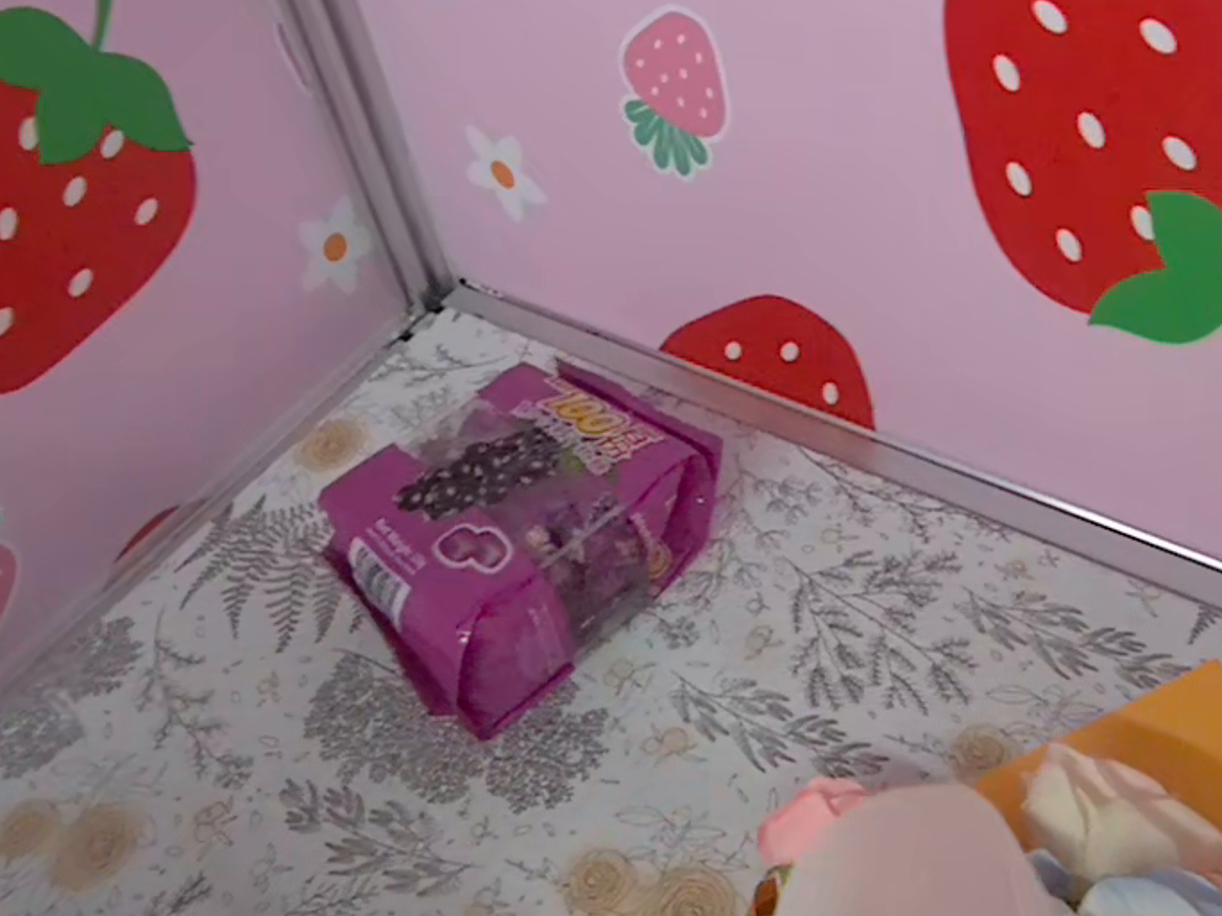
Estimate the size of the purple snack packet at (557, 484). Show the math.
Physical size ~ 16.0 cm
Edges: (387, 631), (650, 405)
Size in the image = sqrt((650 - 387)**2 + (631 - 405)**2) = 347 px
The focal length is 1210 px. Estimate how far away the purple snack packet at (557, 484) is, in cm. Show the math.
Depth = focal length * physical size / size in the image = 1210 * 16.0 / 347 = 55.8 cm
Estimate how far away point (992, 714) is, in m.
0.54
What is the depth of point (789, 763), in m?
0.54
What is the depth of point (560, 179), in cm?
72.1
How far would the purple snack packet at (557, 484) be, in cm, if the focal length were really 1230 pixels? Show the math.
Depth = focal length * physical size / size in the image = 1230 * 16.0 / 347 = 56.7 cm
